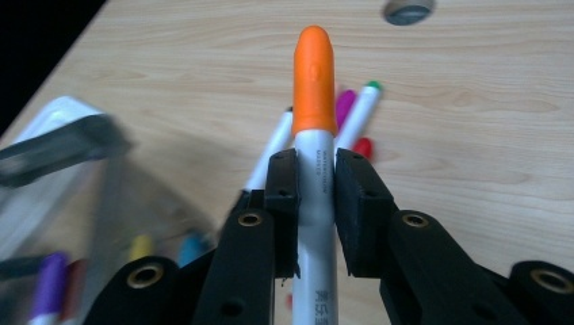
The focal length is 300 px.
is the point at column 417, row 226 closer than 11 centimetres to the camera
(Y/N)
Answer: Y.
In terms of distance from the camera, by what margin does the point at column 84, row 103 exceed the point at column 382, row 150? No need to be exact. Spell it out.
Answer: Eighteen centimetres.
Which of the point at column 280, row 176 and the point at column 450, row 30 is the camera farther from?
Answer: The point at column 450, row 30.
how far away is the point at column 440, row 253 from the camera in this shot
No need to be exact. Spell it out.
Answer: Six centimetres.
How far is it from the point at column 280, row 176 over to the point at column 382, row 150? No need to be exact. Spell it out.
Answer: Seventeen centimetres.
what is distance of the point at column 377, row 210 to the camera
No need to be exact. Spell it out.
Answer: Seven centimetres.
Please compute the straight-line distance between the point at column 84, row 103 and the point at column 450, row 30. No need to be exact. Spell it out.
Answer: Forty-six centimetres.
